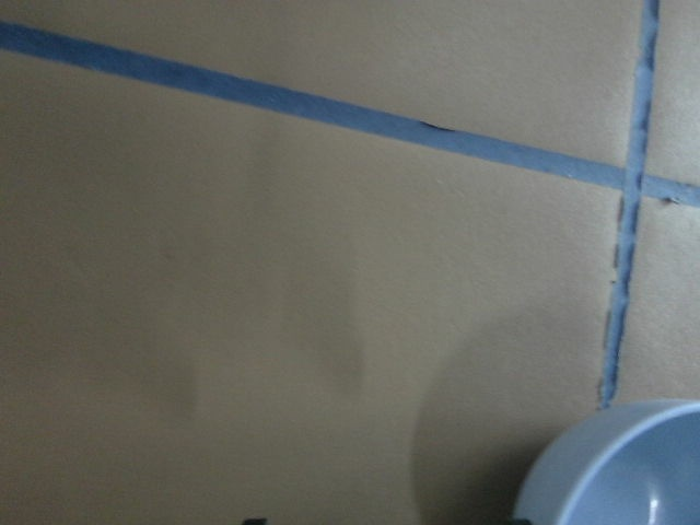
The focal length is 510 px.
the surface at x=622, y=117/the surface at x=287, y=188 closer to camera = the surface at x=287, y=188
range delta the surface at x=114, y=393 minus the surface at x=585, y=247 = -4.6 centimeters
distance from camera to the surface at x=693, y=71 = 25.0 centimeters
